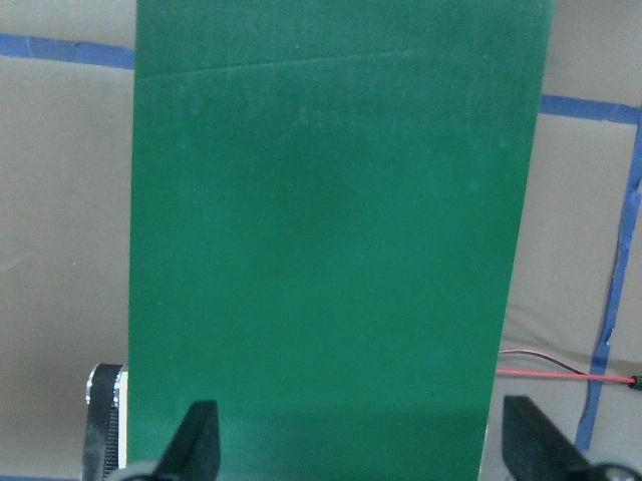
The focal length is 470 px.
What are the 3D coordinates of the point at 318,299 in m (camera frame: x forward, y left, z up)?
(0.183, 0.002, -0.023)

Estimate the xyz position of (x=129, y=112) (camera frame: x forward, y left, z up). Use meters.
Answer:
(0.236, 0.098, 0.065)

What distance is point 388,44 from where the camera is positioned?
169 mm

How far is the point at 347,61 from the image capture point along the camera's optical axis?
16.9 centimetres

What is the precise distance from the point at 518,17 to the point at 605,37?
0.110m

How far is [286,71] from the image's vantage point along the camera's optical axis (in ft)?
0.553

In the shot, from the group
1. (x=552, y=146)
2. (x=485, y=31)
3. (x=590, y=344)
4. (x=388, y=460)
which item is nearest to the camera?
(x=485, y=31)

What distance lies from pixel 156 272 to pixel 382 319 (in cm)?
8.9

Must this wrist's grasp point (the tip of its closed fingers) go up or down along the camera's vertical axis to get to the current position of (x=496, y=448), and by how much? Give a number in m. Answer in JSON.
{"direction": "down", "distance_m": 0.068}

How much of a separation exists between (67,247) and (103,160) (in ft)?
0.164

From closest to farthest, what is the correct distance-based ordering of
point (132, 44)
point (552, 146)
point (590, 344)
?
point (132, 44), point (552, 146), point (590, 344)

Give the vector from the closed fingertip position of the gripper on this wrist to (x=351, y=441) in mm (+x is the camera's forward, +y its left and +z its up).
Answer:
(35, 0, -26)

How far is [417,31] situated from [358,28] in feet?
0.071

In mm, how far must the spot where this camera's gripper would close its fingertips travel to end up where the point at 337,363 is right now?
30

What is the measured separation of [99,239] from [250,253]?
4.42 inches

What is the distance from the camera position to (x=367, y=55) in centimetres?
16.9

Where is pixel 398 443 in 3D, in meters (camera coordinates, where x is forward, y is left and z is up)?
(0.196, -0.032, -0.085)

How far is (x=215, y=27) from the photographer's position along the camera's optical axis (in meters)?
0.164

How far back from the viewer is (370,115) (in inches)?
6.80

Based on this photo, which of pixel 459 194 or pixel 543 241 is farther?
pixel 543 241

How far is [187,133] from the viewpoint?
0.170 meters

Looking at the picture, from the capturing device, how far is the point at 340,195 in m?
0.177

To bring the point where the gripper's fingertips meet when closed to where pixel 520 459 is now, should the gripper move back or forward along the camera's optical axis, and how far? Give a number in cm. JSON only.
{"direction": "back", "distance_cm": 2.8}

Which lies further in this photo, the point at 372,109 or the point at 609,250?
the point at 609,250

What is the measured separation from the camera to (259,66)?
168 mm

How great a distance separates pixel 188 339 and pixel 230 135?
3.16 inches
